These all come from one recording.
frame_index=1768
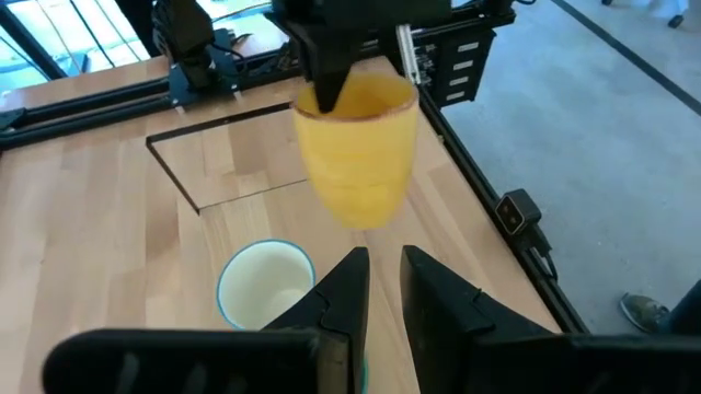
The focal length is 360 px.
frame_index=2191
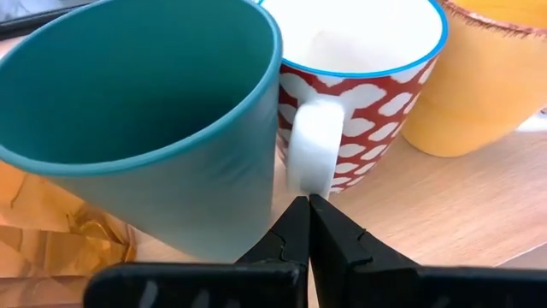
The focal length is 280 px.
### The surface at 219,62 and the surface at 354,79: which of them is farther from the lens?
the surface at 219,62

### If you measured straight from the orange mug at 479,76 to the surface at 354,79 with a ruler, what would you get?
about 9 cm

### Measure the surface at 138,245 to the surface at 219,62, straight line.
about 13 cm

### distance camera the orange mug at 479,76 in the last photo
about 14 cm

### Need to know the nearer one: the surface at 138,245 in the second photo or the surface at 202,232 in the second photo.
the surface at 202,232 in the second photo

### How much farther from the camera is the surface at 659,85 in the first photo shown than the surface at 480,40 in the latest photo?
180 cm

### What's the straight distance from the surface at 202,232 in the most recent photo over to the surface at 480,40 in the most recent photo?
about 15 cm

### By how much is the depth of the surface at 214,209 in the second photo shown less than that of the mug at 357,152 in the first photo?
14 cm

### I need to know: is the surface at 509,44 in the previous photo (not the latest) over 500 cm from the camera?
no

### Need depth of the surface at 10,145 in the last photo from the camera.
about 7 cm

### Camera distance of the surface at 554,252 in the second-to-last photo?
about 141 cm

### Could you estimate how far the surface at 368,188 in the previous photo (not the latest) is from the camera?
about 25 cm

